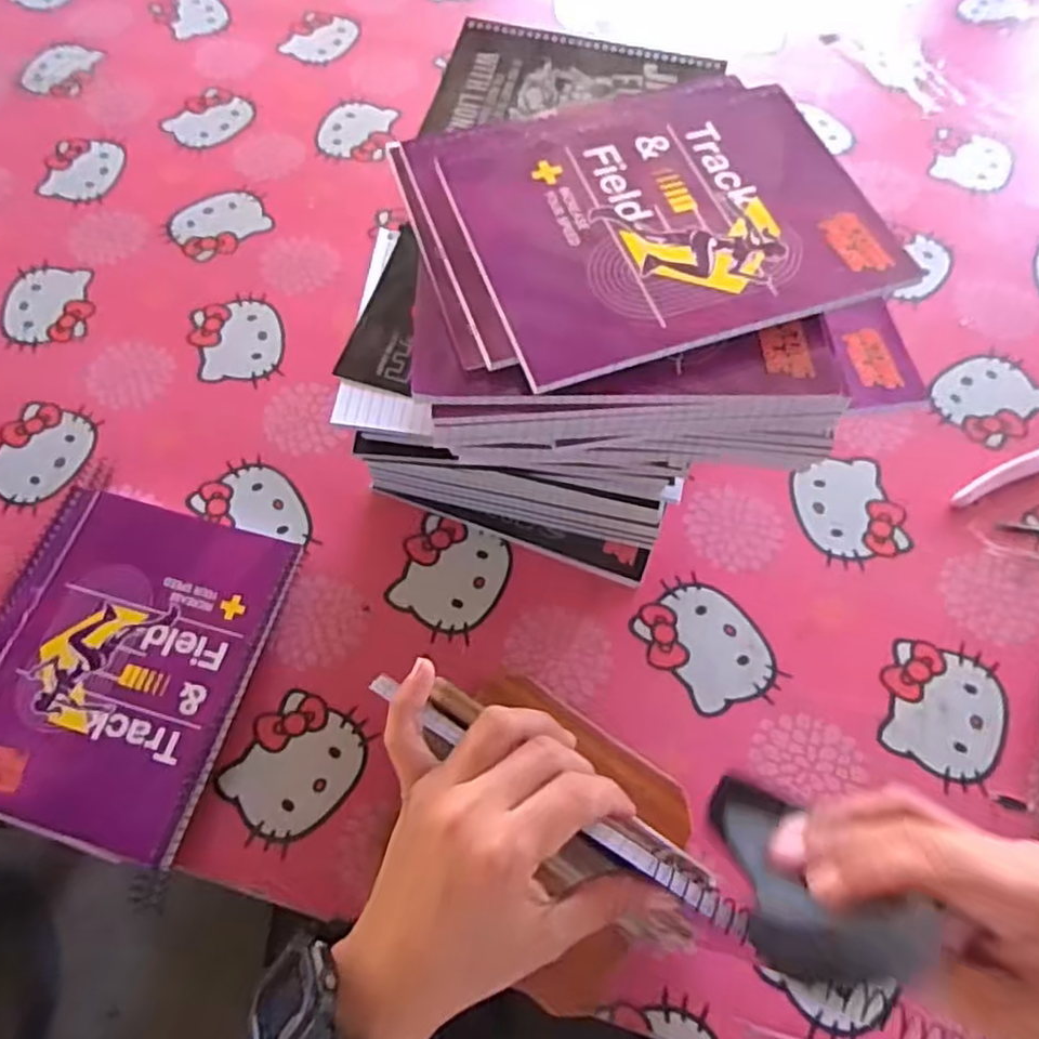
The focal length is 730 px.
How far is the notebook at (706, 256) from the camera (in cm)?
36.4
